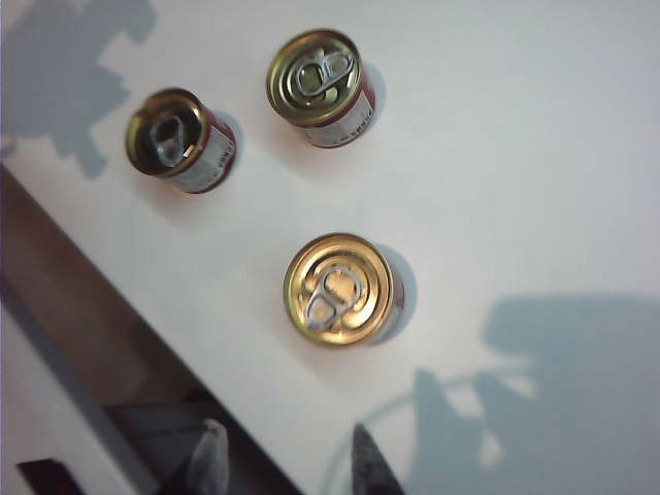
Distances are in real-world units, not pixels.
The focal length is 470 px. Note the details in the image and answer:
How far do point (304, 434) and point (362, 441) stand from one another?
32mm

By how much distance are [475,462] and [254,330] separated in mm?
136

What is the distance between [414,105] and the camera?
0.893 ft

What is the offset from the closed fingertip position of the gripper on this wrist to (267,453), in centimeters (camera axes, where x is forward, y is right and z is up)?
(16.1, -2.8, -7.6)

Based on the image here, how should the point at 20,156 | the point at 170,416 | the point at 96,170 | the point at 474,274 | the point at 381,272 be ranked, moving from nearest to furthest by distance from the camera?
the point at 381,272
the point at 474,274
the point at 170,416
the point at 96,170
the point at 20,156

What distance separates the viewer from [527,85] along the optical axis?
255mm

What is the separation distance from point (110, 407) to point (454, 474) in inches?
8.53

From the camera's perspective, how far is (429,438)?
0.768 ft

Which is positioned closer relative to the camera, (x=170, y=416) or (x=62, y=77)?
(x=170, y=416)

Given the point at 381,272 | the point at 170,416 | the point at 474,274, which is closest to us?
the point at 381,272

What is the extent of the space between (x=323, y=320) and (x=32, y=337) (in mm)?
239

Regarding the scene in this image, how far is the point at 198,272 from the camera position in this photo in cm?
29.3

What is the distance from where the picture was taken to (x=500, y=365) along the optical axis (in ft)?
0.76

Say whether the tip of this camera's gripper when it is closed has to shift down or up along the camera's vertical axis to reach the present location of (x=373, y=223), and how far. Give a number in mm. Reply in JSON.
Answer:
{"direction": "up", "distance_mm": 50}

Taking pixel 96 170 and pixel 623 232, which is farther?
pixel 96 170

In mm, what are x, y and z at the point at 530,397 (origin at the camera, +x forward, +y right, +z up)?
(224, 93, -72)

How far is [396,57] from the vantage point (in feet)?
0.93

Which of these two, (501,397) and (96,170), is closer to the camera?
(501,397)

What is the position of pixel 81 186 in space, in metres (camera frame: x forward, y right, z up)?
(0.337, -0.181, 0.043)

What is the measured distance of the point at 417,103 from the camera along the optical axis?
272 mm

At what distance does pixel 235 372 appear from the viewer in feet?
0.89

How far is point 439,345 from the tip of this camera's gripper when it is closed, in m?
0.16

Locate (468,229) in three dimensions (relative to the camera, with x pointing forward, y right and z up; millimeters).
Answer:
(248, 70, 9)

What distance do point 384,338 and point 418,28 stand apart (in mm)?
184

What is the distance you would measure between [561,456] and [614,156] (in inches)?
5.77

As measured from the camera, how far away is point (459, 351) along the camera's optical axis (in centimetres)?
23.8

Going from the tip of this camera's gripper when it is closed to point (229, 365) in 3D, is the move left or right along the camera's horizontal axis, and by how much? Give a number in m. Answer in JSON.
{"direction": "left", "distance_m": 0.053}
